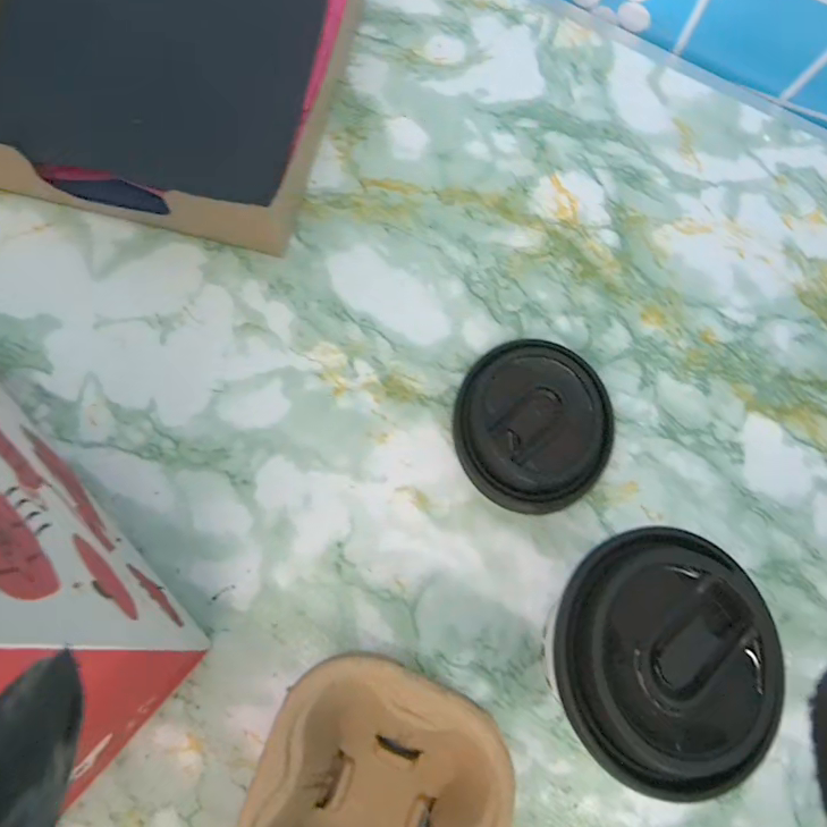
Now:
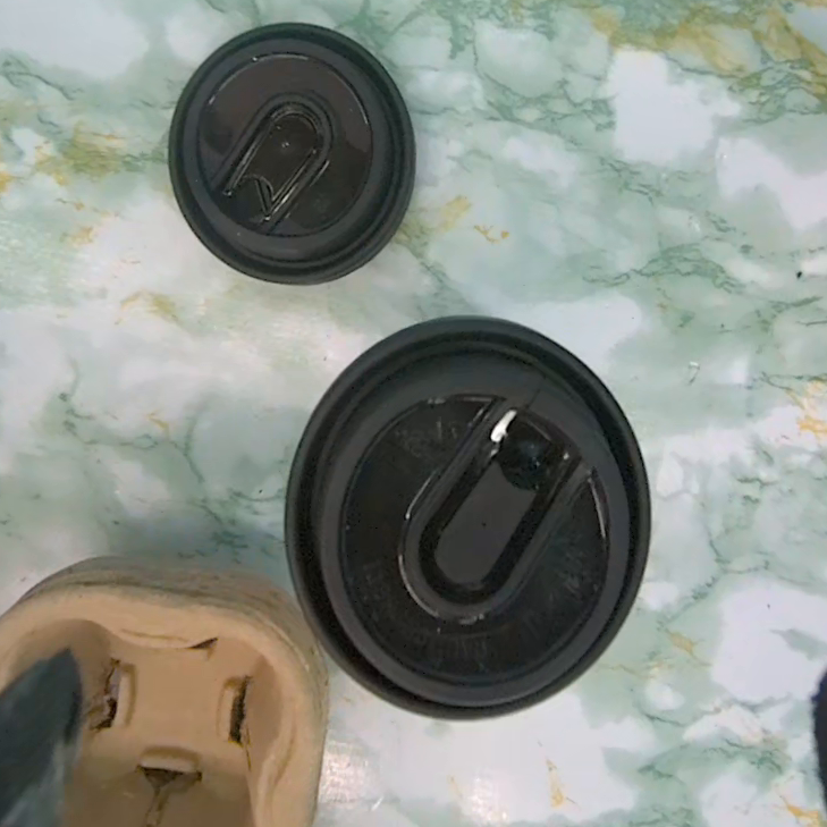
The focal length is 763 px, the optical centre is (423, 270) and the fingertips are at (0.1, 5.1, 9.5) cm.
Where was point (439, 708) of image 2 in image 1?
[640, 780]
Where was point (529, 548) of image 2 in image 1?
[715, 674]
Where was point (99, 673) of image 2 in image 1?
[327, 755]
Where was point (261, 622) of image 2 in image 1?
[487, 723]
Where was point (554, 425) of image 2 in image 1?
[739, 598]
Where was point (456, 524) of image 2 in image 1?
[672, 647]
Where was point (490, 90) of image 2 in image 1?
[662, 417]
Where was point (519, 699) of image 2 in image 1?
[696, 780]
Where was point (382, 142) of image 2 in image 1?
[599, 428]
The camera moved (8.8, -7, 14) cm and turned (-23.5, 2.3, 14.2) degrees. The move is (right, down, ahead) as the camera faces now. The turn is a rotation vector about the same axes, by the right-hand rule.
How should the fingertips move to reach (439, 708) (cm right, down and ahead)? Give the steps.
Same point in image 1: (640, 780)
Lens distortion: small
Without the rotation = (640, 780) rotated by (23.5, -2.3, -14.2) degrees = (643, 356)
Shift in y = 356 - 708 = -352 px
Pixels from centre = 356 - 270 = 86 px
Depth = (focal length · move down - pixels from centre · move ahead) / shift = (763 · (-7) - 86 · 14) / (-352) = (-5341 - 1204) / (-352) = -6545 / (-352) = 18.6 cm
Right of the camera ≈ 0.4 cm
Down from the camera ≈ 10.0 cm
From the fingertips = (right, down, depth) - fingertips = (0.4, 10.0, 18.6) - (0.1, 5.1, 9.5) = (0.3, 4.9, 9.1) cm
Would the fingertips close on that exact spot? no
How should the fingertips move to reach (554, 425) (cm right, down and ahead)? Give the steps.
Same point in image 1: (739, 598)
Lens distortion: small, but non-square pixels can throw off triangulation
Depth ≈ 17.1 cm
Right of the camera ≈ 2.9 cm
Down from the camera ≈ 3.3 cm
From the fingertips = (right, down, depth) - fingertips = (2.9, 3.3, 17.1) - (0.1, 5.1, 9.5) = (2.8, -1.8, 7.6) cm
Would the fingertips close on that exact spot? no
